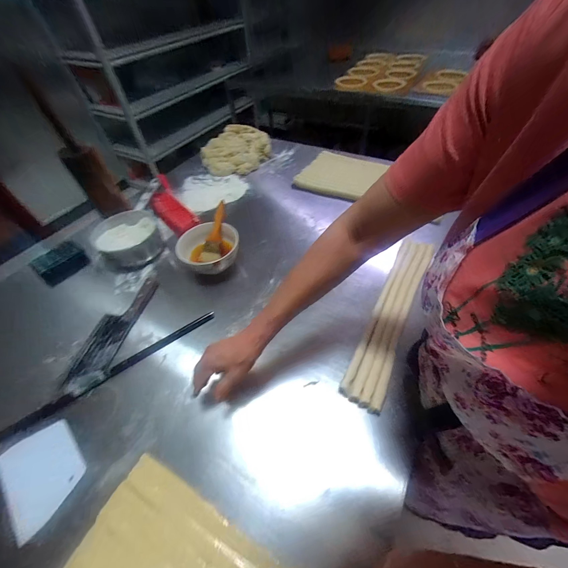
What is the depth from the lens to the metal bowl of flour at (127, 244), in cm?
72.5
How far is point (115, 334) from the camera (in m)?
0.576
